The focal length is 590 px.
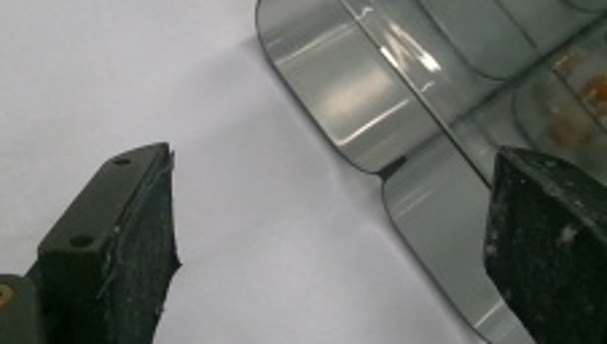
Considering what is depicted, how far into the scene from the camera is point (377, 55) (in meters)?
0.135

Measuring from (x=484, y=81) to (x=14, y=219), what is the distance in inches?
5.91

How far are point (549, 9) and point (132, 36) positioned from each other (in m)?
0.153

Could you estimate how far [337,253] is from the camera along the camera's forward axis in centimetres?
16.1

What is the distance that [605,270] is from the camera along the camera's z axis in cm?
7.1

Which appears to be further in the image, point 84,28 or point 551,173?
point 84,28

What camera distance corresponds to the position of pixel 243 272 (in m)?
0.151

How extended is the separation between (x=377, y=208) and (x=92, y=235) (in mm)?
109

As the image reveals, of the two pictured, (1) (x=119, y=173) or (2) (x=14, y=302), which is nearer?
(2) (x=14, y=302)

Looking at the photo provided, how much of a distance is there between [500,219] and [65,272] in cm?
6.8

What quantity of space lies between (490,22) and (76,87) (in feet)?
0.465

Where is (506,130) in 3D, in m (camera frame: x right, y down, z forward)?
(0.065, -0.013, 0.191)

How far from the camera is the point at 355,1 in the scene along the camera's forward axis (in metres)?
0.138

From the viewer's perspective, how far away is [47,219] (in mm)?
141

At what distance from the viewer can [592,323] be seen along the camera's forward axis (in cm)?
7.4

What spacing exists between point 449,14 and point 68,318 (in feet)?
0.566

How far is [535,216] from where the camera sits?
0.087 metres

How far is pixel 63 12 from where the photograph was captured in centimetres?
16.2

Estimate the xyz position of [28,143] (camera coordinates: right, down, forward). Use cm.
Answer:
(-7.1, -0.7, 14.6)

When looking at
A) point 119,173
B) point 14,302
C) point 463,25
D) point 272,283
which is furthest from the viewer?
point 463,25

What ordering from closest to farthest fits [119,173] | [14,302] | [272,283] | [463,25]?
[14,302] < [119,173] < [272,283] < [463,25]

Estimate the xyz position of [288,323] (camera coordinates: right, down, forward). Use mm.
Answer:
(-4, 39, 150)

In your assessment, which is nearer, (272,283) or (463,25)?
(272,283)
